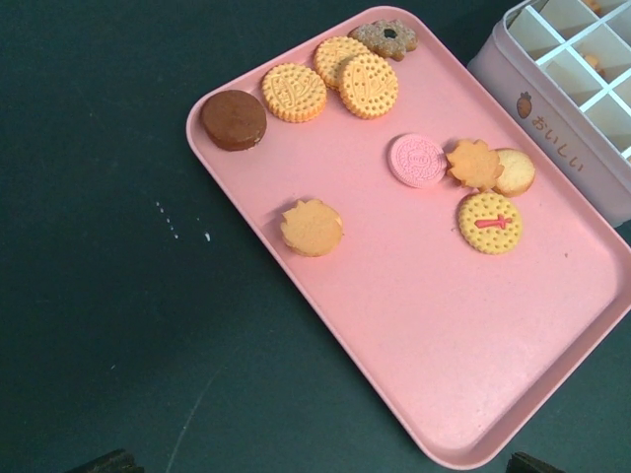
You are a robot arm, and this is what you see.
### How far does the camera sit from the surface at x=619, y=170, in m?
0.292 m

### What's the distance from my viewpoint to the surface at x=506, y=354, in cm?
29.0 cm

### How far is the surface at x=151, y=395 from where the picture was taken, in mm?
255 mm

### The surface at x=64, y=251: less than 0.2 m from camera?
no

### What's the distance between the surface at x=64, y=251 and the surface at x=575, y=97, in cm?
38.7 cm

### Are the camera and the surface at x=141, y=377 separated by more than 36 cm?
no

